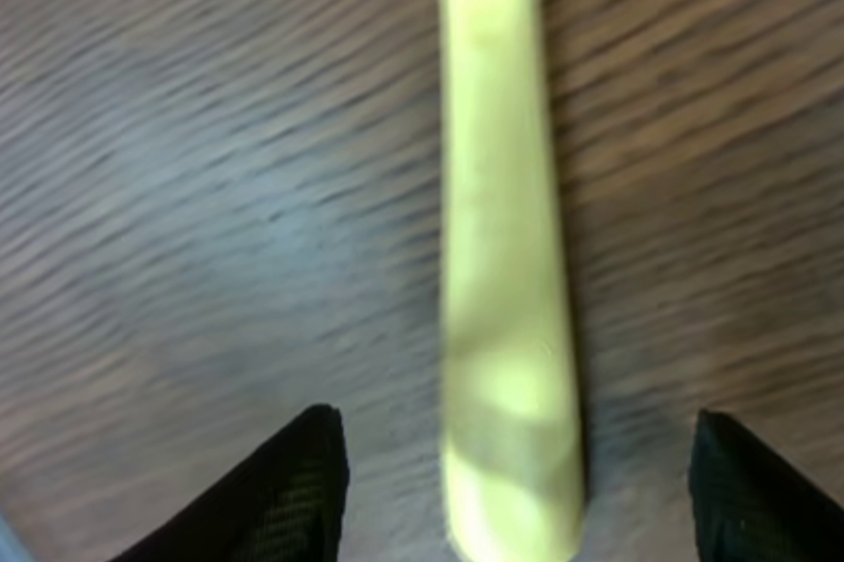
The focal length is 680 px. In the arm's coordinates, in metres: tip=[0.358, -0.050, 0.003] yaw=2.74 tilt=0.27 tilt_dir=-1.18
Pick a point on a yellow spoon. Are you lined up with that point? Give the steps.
Yellow spoon: pixel (512, 456)
Spot straight below the gripper: (524, 415)
Gap right in the picture ≈ -0.003 m
Gap up in the picture ≈ -0.007 m
Picture right, in the arm's axes = (cos(yaw), sin(yaw)) = (cos(2.74), sin(2.74)) = (-0.920, 0.391)
Picture up, in the arm's axes = (-sin(yaw), cos(yaw)) = (-0.391, -0.920)
Move = gap right * picture right + gap up * picture up = -0.003 * (-0.920, 0.391) + (-0.007) * (-0.391, -0.920) = (0.005, 0.005) m
Target = tip + move = (0.358, -0.050) + (0.005, 0.005) = (0.363, -0.045) m
Distance to move = sqrt(0.005^2 + 0.005^2) = 0.007 m
Lined up (within 0.02 m)? 0.007 < 0.02, so yes
